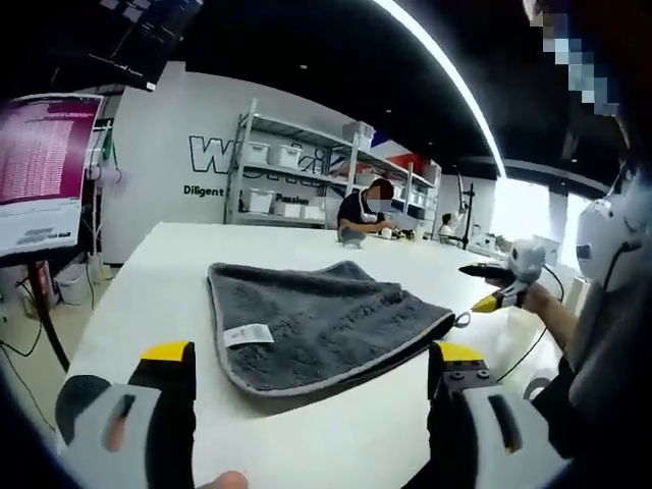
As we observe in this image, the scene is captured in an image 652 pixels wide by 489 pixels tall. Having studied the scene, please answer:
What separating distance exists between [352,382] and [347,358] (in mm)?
30

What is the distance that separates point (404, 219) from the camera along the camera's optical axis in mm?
3498

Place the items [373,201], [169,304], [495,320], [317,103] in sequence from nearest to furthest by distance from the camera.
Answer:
[169,304]
[495,320]
[373,201]
[317,103]

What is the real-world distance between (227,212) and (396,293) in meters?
2.543

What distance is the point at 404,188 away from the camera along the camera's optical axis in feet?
12.475

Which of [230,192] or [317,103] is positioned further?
[317,103]

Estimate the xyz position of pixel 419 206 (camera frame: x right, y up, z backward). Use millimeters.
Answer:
(2096, 857, -4160)

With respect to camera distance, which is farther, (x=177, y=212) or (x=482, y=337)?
(x=177, y=212)

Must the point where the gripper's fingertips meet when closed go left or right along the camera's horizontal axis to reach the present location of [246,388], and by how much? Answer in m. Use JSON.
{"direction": "left", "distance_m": 0.062}

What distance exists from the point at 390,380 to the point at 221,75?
128.22 inches

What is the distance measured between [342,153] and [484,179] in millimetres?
4661

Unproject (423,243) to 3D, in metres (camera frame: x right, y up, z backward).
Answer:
(0.815, 0.022, -1.564)

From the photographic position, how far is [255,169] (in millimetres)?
2552

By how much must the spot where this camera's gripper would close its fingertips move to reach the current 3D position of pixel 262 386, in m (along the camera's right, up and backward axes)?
(-0.049, -0.074, -0.033)

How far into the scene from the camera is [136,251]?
439 mm

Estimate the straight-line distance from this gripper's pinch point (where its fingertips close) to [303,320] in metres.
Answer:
0.172

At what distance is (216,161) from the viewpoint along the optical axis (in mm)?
2305

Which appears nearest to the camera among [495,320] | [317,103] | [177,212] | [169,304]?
[169,304]

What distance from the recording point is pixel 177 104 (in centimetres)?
173.0

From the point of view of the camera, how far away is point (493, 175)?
4384 mm

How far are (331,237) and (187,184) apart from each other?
2.078m

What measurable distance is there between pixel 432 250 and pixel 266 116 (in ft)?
6.814

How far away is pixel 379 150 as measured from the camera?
3953mm

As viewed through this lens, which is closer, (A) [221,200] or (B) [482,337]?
(B) [482,337]

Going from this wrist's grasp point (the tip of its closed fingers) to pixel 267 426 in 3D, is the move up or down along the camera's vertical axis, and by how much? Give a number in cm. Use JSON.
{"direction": "down", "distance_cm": 9.9}

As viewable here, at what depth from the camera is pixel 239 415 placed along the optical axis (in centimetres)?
13.3

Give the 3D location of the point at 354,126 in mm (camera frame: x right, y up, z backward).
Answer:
(507, 1798, -2844)
